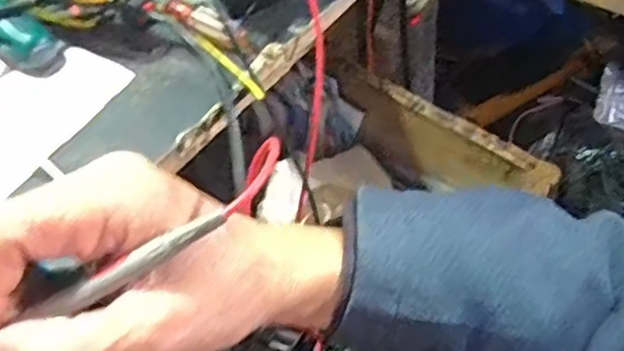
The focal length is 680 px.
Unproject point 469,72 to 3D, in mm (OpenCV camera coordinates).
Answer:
(210, -135, 867)

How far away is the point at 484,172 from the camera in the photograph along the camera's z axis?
1.580 feet

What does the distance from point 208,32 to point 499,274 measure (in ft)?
0.730

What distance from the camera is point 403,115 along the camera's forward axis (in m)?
0.492

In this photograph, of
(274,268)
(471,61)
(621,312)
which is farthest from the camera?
(471,61)

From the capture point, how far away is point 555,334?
1.070 ft

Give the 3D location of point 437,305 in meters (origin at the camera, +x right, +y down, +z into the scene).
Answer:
(0.061, 0.061, 0.322)

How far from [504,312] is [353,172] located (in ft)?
0.742

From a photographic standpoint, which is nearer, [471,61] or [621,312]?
[621,312]

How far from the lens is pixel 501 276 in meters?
0.332

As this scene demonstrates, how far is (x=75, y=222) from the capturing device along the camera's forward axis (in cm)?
25.8

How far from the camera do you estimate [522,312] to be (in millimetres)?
327

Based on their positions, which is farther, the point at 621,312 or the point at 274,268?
the point at 621,312

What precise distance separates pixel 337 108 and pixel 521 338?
0.841 ft

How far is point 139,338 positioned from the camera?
0.861 feet

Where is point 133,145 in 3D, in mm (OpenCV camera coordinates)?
(-95, -18, 383)

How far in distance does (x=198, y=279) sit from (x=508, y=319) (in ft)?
0.488

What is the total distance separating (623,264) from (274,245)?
18.1 centimetres

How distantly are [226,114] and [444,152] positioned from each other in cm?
18.2

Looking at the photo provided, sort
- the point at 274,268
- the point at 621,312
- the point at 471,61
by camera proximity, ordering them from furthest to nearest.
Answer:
the point at 471,61
the point at 621,312
the point at 274,268

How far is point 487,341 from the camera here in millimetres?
328

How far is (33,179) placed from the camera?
370 mm

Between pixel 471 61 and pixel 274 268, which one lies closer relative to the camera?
pixel 274 268
